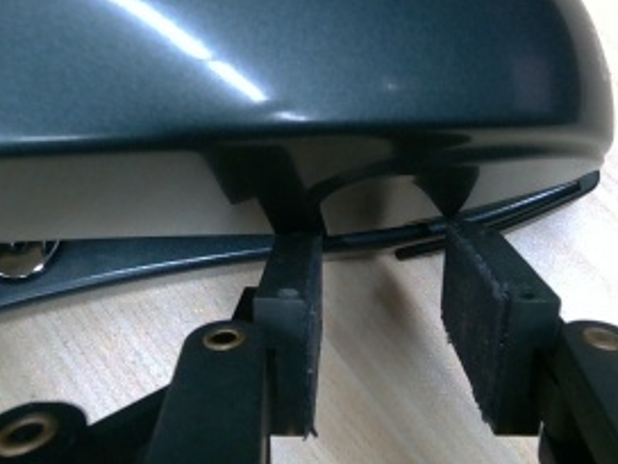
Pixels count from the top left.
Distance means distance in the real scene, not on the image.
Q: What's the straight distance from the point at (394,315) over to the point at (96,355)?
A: Approx. 73 millimetres.
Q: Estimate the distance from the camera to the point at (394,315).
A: Approx. 122 millimetres.
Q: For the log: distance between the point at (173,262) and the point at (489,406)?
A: Approx. 82 millimetres.
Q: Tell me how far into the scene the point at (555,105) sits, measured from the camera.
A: Approx. 70 millimetres.
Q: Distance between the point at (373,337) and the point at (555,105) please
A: Approx. 71 millimetres.
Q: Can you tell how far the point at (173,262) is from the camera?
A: Approx. 125 millimetres.
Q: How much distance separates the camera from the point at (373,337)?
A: Approx. 121 millimetres.
